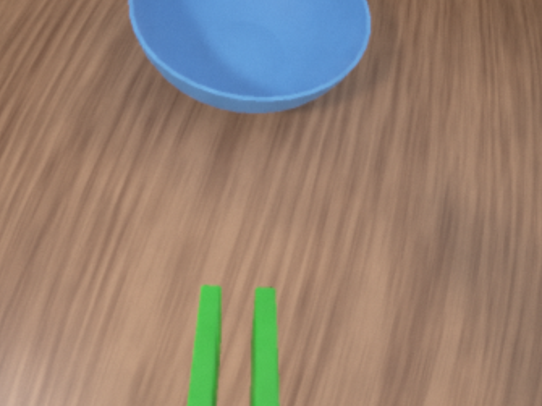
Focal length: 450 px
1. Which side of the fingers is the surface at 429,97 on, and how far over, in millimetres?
173 mm to the right
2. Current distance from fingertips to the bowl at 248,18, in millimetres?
337 mm
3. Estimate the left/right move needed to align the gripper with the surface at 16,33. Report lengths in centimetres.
22 cm to the left
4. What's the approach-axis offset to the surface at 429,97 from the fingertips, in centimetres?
30 cm
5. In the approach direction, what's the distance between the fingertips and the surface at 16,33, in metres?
0.31 m
